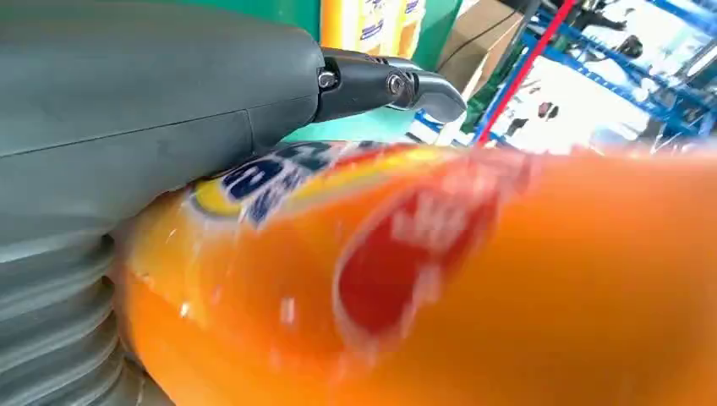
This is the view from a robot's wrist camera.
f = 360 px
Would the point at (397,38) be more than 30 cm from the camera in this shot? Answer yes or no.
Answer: Yes.
